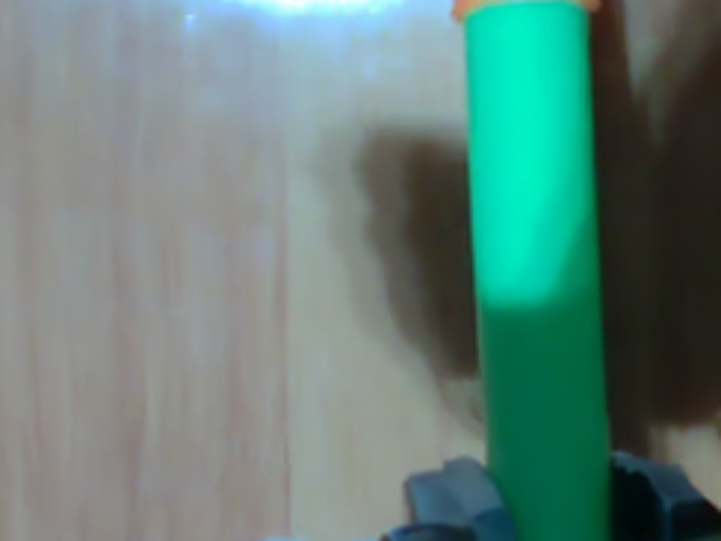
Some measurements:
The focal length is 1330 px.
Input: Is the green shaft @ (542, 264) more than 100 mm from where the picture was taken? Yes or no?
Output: Yes
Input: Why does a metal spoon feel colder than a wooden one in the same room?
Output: Metal conducts heat away from your hand faster than wood does, so it feels colder even at the same temperature.
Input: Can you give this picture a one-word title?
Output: Grasp
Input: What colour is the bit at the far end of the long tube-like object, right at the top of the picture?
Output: It is orange.
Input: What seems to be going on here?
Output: A gripper seems to be holding, or about to grip, a long green cylinder above a wooden surface.
